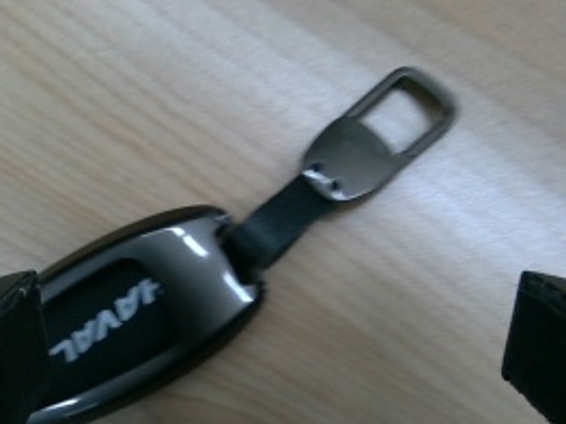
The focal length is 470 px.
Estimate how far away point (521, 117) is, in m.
0.125
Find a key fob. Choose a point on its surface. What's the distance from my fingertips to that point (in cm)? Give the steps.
Where the fingertips would meet: at (268, 285), depth: about 11.2 cm
Key fob: at (147, 302), depth: about 12.4 cm
Ahead = object depth - fingertip depth = 12.4 - 11.2 = 1.2 cm
Right of the fingertips: about -3.1 cm
Down from the fingertips: about 0.5 cm
Straight-line distance = sqrt(ahead^2 + right^2 + down^2) = sqrt(1.2^2 + (-3.1)^2 + 0.5^2) = 3.4 cm
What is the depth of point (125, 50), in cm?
13.5
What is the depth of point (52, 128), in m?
0.138
